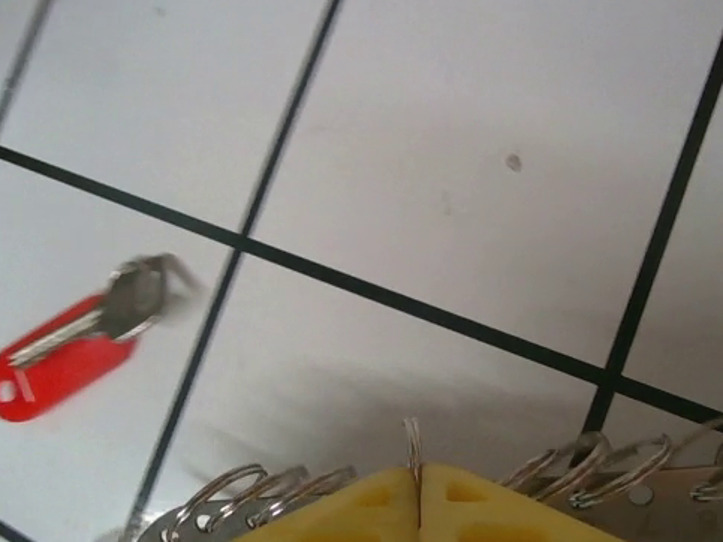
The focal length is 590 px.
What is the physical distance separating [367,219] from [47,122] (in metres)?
0.112

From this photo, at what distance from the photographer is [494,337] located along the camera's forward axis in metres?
0.137

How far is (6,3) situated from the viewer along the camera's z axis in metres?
0.206

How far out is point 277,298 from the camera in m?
0.157

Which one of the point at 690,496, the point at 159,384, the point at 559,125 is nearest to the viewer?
the point at 690,496

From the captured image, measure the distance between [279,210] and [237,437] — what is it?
61 millimetres

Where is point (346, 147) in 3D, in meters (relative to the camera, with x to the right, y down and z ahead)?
(-0.004, -0.032, 0.157)

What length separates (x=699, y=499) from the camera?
117 millimetres

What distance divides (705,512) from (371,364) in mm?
80

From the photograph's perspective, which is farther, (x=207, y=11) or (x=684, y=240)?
(x=207, y=11)

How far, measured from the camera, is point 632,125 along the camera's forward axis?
134 mm

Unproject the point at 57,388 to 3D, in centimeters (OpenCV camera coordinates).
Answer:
(-8.4, 3.3, 16.8)

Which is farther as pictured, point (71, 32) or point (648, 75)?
point (71, 32)

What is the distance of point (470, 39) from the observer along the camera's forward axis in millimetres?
151

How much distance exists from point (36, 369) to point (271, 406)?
69 mm

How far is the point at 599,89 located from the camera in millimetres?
138

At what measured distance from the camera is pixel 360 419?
14.5cm
